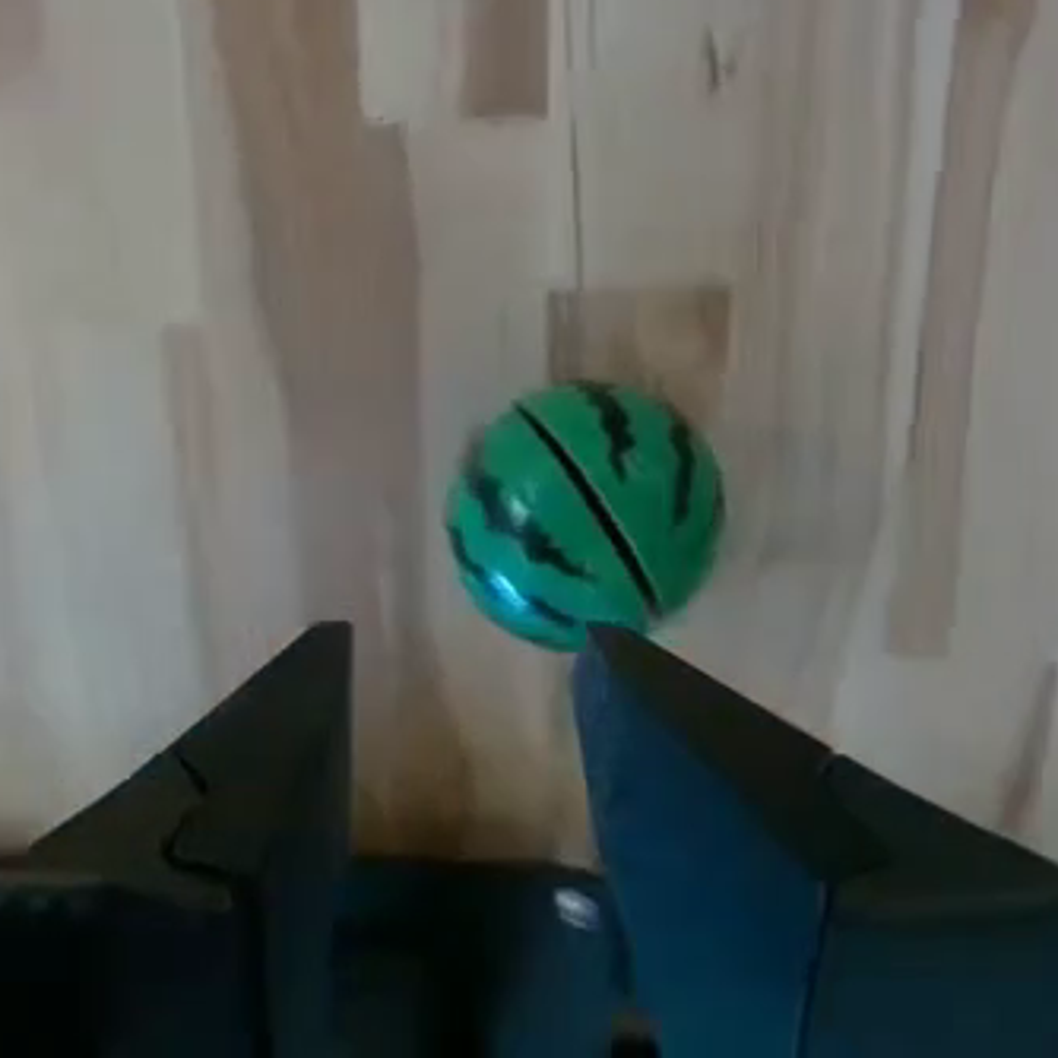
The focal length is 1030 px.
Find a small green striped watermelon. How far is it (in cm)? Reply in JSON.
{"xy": [590, 514], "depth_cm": 21.4}
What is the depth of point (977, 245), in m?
0.234
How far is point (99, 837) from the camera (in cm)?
6.2
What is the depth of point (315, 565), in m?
0.285
